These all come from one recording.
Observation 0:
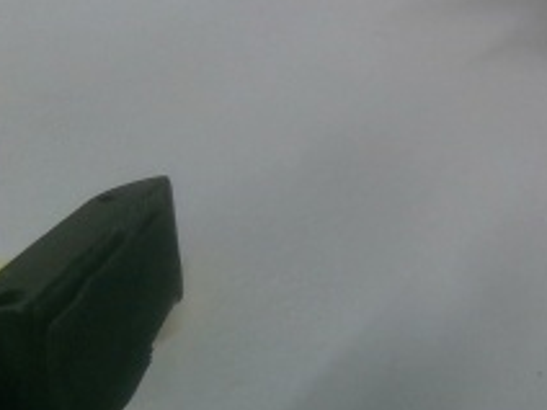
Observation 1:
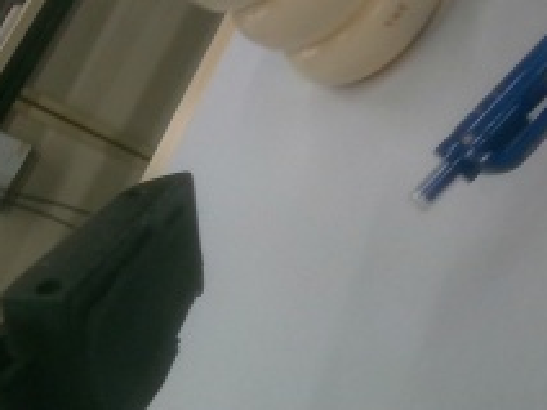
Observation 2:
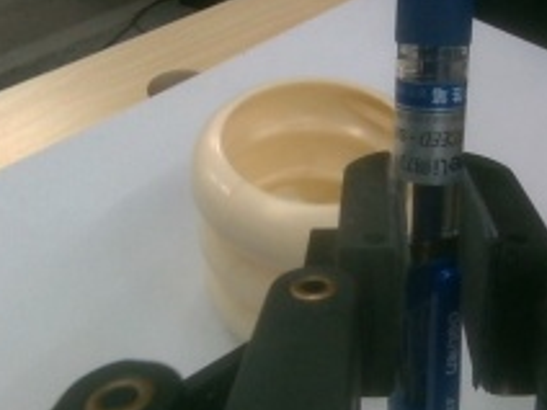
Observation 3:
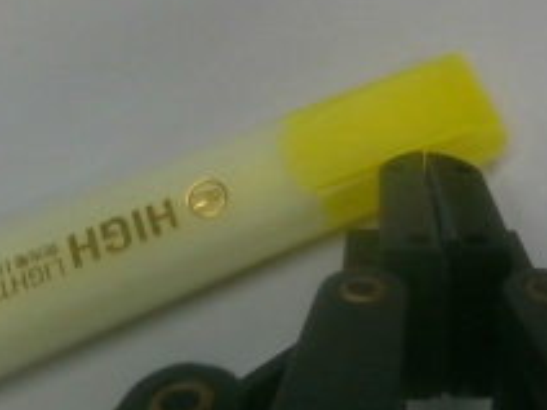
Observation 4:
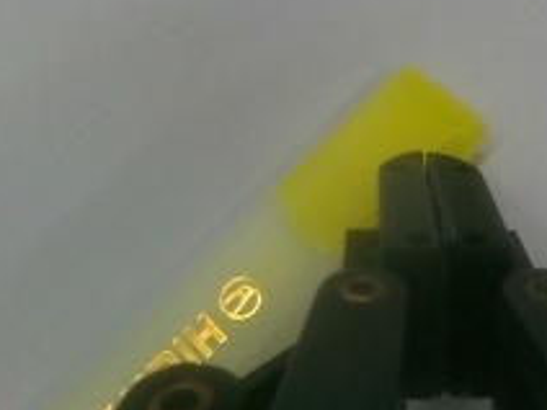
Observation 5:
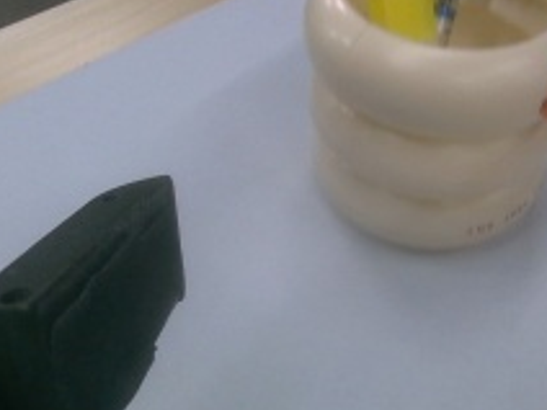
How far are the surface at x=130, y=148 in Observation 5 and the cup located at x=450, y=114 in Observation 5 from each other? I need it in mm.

168 mm.

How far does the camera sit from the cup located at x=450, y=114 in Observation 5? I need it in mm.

166 mm.

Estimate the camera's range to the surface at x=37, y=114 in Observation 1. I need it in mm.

1407 mm.

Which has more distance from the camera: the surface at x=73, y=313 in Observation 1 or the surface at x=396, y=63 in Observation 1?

The surface at x=396, y=63 in Observation 1.

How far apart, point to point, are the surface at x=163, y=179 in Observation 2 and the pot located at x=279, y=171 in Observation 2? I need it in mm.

96 mm.

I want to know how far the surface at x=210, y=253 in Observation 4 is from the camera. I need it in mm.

120 mm.

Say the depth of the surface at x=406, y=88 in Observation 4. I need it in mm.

121 mm.

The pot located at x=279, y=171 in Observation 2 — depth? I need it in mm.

276 mm.

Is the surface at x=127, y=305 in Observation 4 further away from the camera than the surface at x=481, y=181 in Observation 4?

Yep.

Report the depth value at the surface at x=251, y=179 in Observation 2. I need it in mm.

268 mm.

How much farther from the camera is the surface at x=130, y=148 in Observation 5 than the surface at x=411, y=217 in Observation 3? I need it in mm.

203 mm.

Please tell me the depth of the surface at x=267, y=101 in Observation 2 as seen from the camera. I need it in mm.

250 mm.

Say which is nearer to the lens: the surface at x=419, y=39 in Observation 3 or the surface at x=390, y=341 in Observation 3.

The surface at x=390, y=341 in Observation 3.

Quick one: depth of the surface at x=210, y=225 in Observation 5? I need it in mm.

247 mm.

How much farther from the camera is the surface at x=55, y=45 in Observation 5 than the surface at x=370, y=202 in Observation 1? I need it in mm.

146 mm.

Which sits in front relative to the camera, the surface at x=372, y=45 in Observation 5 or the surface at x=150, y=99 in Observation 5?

The surface at x=372, y=45 in Observation 5.

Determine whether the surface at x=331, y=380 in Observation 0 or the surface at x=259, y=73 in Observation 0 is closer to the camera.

The surface at x=331, y=380 in Observation 0.

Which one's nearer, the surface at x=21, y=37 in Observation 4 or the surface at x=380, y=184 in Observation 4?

The surface at x=380, y=184 in Observation 4.

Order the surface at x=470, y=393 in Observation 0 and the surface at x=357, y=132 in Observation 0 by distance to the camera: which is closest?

The surface at x=470, y=393 in Observation 0.

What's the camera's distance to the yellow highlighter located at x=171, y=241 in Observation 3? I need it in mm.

104 mm.

